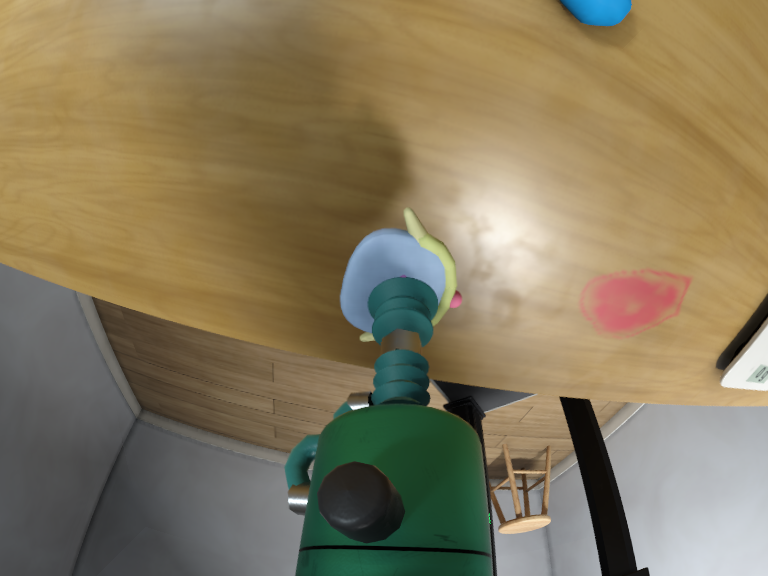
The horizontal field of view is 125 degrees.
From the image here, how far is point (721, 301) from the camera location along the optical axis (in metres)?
0.174

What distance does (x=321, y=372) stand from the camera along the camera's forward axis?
140.7cm

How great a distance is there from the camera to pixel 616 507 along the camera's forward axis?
56.9 cm

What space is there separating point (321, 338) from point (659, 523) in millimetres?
1841

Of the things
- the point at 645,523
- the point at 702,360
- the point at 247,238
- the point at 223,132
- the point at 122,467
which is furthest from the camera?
the point at 122,467

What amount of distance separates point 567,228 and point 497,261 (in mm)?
39

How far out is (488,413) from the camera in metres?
1.542

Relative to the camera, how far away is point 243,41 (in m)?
0.111

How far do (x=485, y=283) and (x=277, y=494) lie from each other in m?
2.035

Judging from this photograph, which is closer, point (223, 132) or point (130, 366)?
point (223, 132)

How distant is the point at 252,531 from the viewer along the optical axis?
1.492 metres

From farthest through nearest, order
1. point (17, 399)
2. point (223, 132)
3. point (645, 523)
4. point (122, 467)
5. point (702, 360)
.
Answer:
point (122, 467)
point (645, 523)
point (17, 399)
point (702, 360)
point (223, 132)

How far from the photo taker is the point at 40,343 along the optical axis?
0.926 metres

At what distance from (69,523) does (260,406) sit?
131.2cm

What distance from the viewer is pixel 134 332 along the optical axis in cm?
136.4

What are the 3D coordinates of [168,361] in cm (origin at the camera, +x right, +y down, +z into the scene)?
(-104.4, 35.6, 146.7)

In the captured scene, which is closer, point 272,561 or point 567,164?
point 567,164

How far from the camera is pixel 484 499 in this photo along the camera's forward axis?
0.061 meters

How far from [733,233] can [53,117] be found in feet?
1.360

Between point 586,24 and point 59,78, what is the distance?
258mm

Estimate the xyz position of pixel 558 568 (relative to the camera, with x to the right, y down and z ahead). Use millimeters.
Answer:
(1070, 1720, 1494)

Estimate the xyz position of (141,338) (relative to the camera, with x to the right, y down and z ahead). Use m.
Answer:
(-1.144, 0.238, 1.384)
